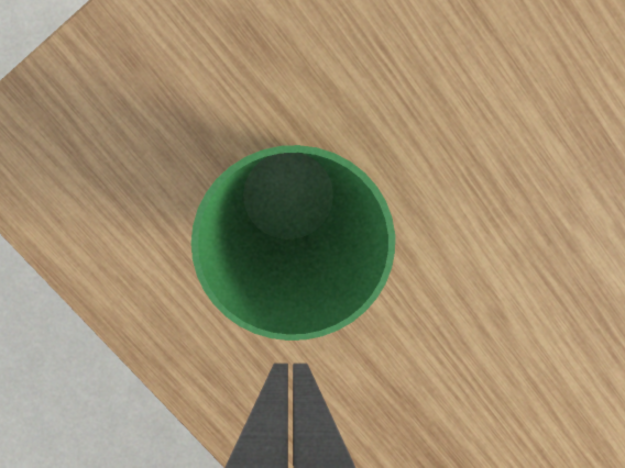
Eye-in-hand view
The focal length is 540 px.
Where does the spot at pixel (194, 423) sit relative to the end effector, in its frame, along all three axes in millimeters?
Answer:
Left by 66 mm / down by 158 mm / forward by 218 mm
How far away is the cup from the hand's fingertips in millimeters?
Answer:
209 mm
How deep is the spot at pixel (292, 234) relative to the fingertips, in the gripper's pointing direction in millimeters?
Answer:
214 mm
